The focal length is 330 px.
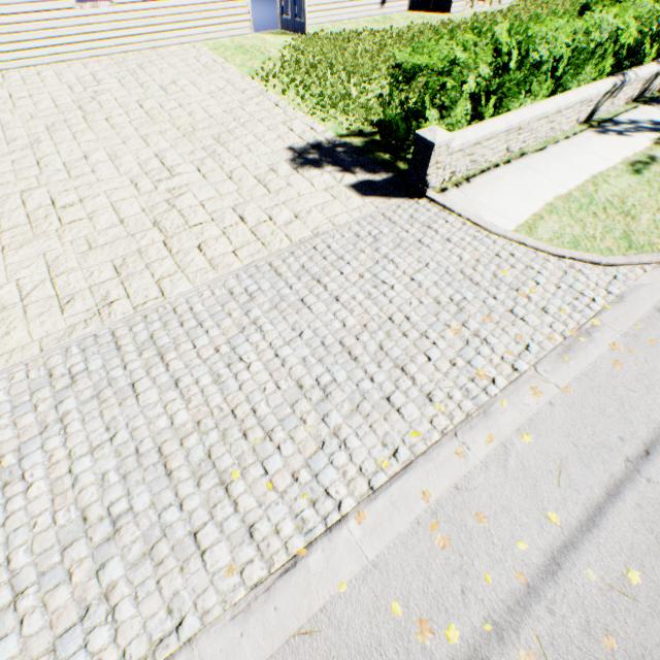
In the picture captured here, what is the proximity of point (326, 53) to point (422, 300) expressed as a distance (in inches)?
392

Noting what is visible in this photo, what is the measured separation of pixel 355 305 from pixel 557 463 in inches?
105

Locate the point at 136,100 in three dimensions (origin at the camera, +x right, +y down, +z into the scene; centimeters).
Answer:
(-456, -541, 779)

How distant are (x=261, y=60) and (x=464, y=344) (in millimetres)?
10588

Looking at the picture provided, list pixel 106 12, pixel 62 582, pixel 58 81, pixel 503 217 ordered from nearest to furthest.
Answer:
pixel 62 582, pixel 503 217, pixel 58 81, pixel 106 12

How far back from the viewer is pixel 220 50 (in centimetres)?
1013

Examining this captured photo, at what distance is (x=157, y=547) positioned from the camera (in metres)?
2.65

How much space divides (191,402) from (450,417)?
8.75ft

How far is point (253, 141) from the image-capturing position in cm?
679

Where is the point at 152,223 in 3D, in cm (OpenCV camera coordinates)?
(-278, -167, 515)

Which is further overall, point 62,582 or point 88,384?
point 88,384

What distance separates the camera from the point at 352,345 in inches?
151

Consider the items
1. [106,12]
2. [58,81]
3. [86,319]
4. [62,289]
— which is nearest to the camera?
[86,319]

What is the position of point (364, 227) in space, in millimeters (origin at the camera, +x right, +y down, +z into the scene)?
(548, -1629, 5238)

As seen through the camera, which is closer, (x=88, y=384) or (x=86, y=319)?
(x=88, y=384)

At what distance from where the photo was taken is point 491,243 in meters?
5.02

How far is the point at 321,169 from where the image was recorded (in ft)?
20.5

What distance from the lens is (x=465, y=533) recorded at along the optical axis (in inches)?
111

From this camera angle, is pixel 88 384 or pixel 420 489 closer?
pixel 420 489

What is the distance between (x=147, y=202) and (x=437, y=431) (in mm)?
5578

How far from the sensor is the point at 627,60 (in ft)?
26.2

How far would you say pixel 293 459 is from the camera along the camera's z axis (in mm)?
3088

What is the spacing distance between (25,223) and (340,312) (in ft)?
16.7
